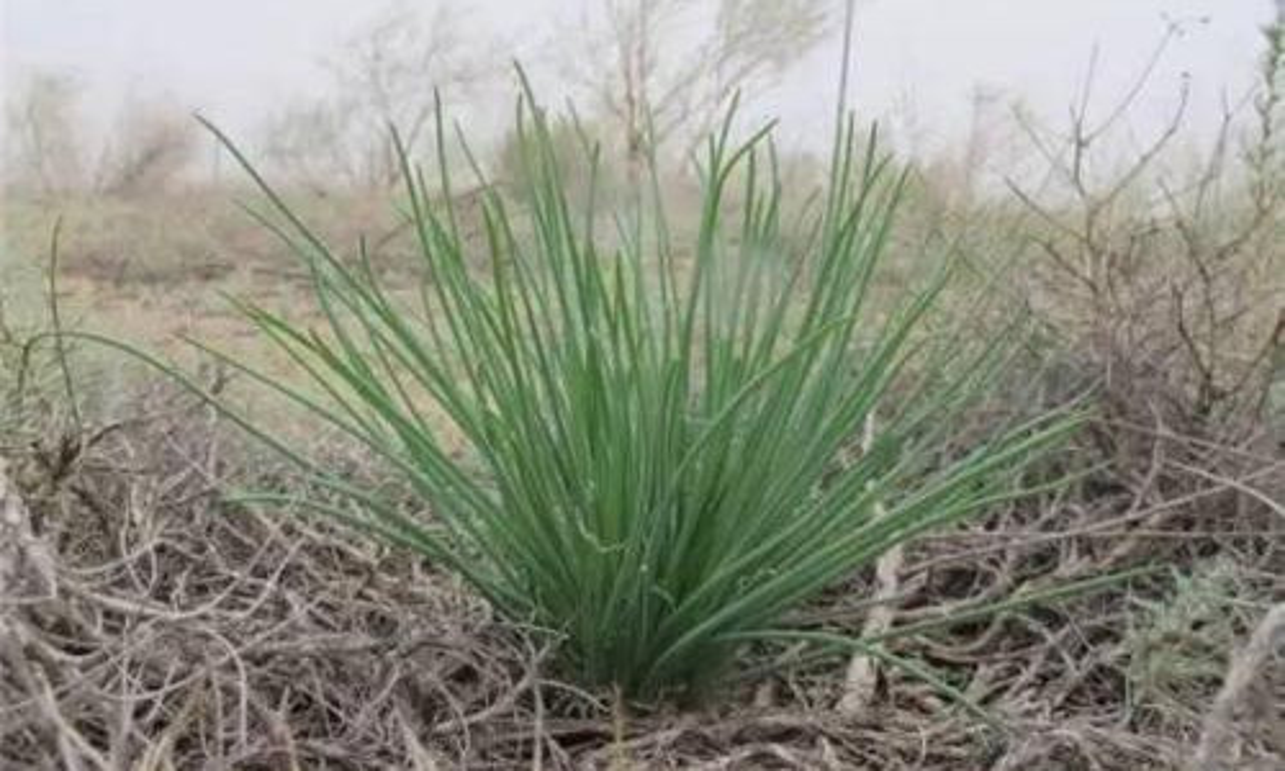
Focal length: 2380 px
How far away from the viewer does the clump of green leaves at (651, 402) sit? 0.987 m, roughly.
